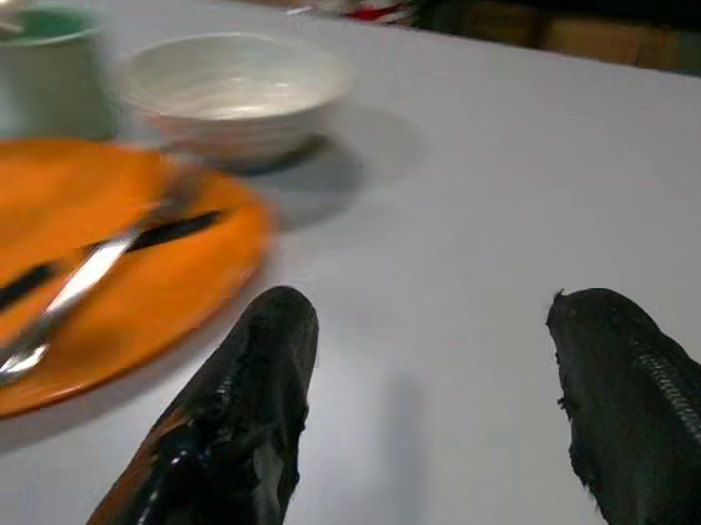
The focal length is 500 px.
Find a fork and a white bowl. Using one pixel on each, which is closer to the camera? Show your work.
Fork: at (75, 296), depth: about 25.5 cm
White bowl: at (231, 94), depth: about 40.8 cm
Comparison: 25.5 < 40.8
Closer: fork
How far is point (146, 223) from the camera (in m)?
0.304
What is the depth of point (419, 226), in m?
0.331
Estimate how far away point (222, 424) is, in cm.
6.3
